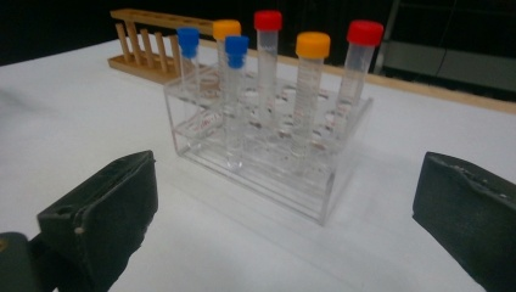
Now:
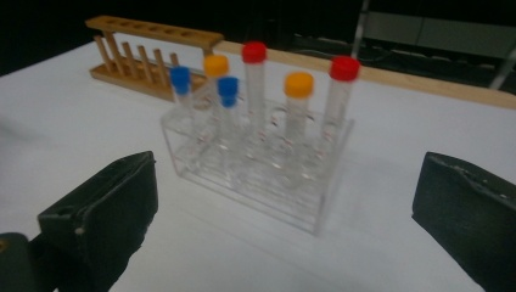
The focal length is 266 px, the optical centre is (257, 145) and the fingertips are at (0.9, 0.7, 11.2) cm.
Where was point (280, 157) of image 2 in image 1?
[287, 126]
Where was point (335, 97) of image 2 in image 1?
[352, 73]
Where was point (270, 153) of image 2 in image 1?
[277, 122]
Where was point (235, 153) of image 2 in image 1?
[239, 120]
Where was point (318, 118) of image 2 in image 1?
[332, 97]
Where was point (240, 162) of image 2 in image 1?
[244, 138]
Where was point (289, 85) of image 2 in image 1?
[300, 42]
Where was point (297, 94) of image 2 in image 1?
[311, 54]
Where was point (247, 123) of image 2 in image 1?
[255, 96]
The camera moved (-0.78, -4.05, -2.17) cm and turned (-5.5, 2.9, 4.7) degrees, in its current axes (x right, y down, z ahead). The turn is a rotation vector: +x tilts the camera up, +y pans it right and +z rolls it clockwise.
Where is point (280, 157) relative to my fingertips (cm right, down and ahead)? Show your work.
Same point in image 1: (287, 126)
Lens distortion: small
Corrected for the turn = (287, 126) rotated by (5.5, -2.9, -4.7) degrees = (271, 98)
Parallax in y = 98 - 157 = -59 px
Pixels from centre = 98 - 145 = -47 px
Depth = (focal length * move down - pixels from centre * move ahead) / parallax = (266 * (-4.05) - (-47) * (-2.17)) / (-59) = (-1077.3 - 101.99) / (-59) = -1179.29 / (-59) = 20.0 cm
Right of the camera = (x - centre x) * depth / focal length = (280 - 257) * 20.0 / 266 = 1.7 cm
Down from the camera = (y - centre y) * depth / focal length = (157 - 145) * 20.0 / 266 = 0.9 cm
From the fingertips = (right, down, depth) - fingertips = (1.7, 0.9, 20.0) - (0.9, 0.7, 11.2) = (0.8, 0.2, 8.8) cm
Between the fingers? no
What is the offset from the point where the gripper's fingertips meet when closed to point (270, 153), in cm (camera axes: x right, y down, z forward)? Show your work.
Same point in image 1: (277, 122)
Lens distortion: small
Corrected for the turn = (277, 122) rotated by (5.5, -2.9, -4.7) degrees = (261, 95)
Parallax in y = 95 - 153 = -58 px
Pixels from centre = 95 - 145 = -50 px
Depth = (focal length * move down - pixels from centre * move ahead) / parallax = (266 * (-4.05) - (-50) * (-2.17)) / (-58) = (-1077.3 - 108.5) / (-58) = -1185.8 / (-58) = 20.4 cm
Right of the camera = (x - centre x) * depth / focal length = (270 - 257) * 20.4 / 266 = 1.0 cm
Down from the camera = (y - centre y) * depth / focal length = (153 - 145) * 20.4 / 266 = 0.6 cm
From the fingertips = (right, down, depth) - fingertips = (1.0, 0.6, 20.4) - (0.9, 0.7, 11.2) = (0.1, -0.1, 9.2) cm
Between the fingers? no
